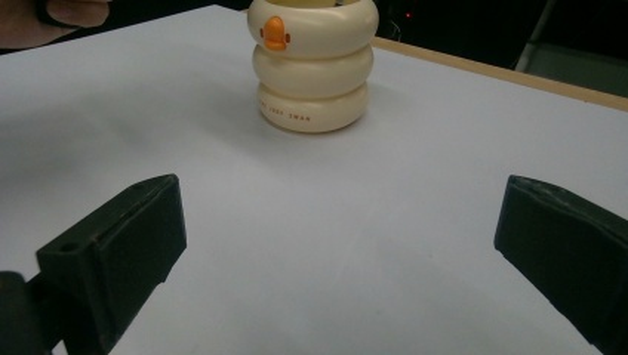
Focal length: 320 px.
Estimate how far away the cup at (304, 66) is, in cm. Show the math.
Physical size ≈ 9.5 cm
Edges: (254, 66), (372, 66)
Size in pixels = 372 - 254 = 118 px
Depth = focal length · physical size / size in pixels = 320 · 9.5 / 118 = 25.8 cm
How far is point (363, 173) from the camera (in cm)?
23.8
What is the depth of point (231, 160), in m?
0.251
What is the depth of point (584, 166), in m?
0.244
